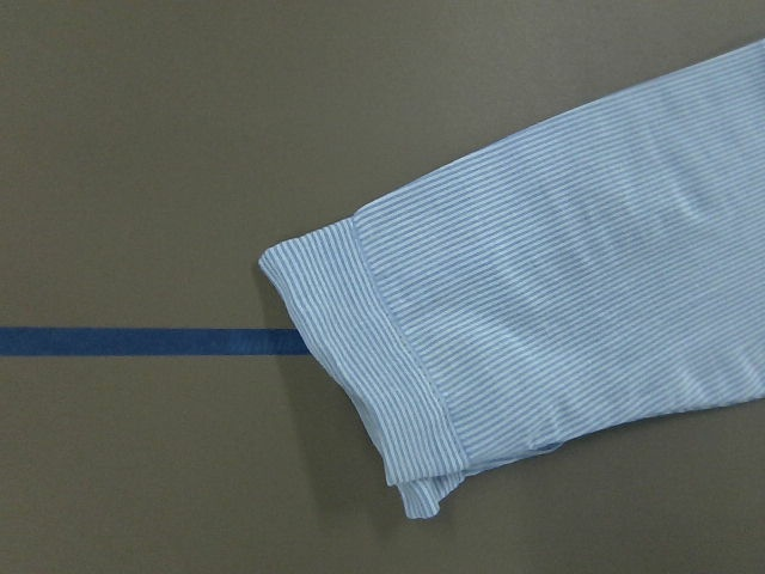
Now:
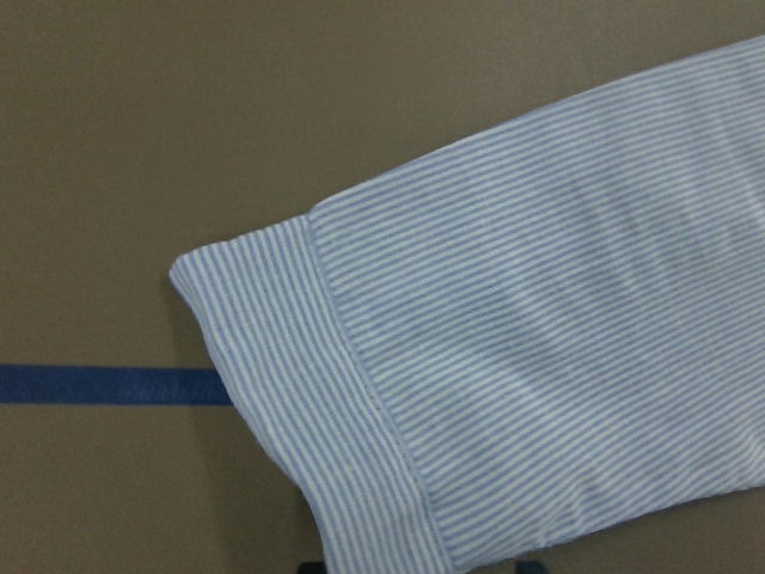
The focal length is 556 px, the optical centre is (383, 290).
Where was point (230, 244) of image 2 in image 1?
[301, 239]
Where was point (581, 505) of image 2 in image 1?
[558, 420]
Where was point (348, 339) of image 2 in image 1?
[385, 304]
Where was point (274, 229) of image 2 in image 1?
[330, 228]
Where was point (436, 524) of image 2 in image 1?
[455, 430]
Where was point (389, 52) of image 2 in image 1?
[403, 98]
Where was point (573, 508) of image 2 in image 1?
[551, 422]
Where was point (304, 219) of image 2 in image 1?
[350, 220]
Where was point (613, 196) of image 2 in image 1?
[572, 196]
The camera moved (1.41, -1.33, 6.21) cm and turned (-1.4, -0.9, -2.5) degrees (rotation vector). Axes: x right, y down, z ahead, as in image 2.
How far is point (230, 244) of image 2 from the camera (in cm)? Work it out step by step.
Same point in image 1: (301, 239)
Lens distortion: small
Without the rotation = (301, 239) rotated by (1.4, 0.9, 2.5) degrees = (312, 222)
Shift in x = 312 - 230 = 82 px
Pixels from centre = 312 - 383 = -71 px
Depth = (focal length * move right - pixels from centre * move ahead) / shift = (556 * 1.41 - (-71) * 6.21) / 82 = (783.96 - (-440.91)) / 82 = 1224.87 / 82 = 14.9 cm
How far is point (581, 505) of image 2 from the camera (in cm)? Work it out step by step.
Same point in image 1: (558, 420)
Lens distortion: small
Without the rotation = (558, 420) rotated by (1.4, 0.9, 2.5) degrees = (561, 414)
Shift in y = 414 - 505 = -91 px
Pixels from centre = 414 - 290 = 124 px
Depth = (focal length * move down - pixels from centre * move ahead) / shift = (556 * (-1.33) - 124 * 6.21) / (-91) = (-739.48 - 770.04) / (-91) = -1509.52 / (-91) = 16.6 cm
